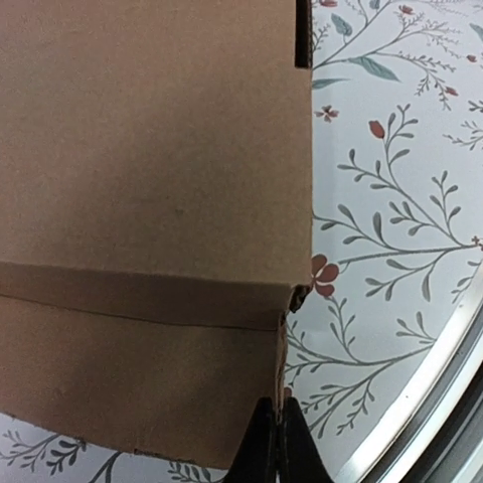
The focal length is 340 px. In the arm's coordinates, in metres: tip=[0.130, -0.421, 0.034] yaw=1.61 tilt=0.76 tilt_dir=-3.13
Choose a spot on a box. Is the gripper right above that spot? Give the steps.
Box: pixel (135, 131)
Spot straight below the gripper: (275, 399)
Gap right in the picture: about -0.047 m
Gap up in the picture: about 0.085 m
Picture right, in the arm's axes = (cos(yaw), sin(yaw)) = (cos(1.61), sin(1.61)) = (-0.039, 0.999)
Picture up, in the arm's axes = (-sin(yaw), cos(yaw)) = (-0.999, -0.039)
Move = gap right * picture right + gap up * picture up = -0.047 * (-0.039, 0.999) + 0.085 * (-0.999, -0.039) = (-0.083, -0.050) m
Target = tip + move = (0.130, -0.421) + (-0.083, -0.050) = (0.047, -0.471) m
Length of the move = sqrt((-0.083)^2 + (-0.050)^2) = 0.097 m
Lined up (within 0.02 m)? 0.097 >= 0.02, so no
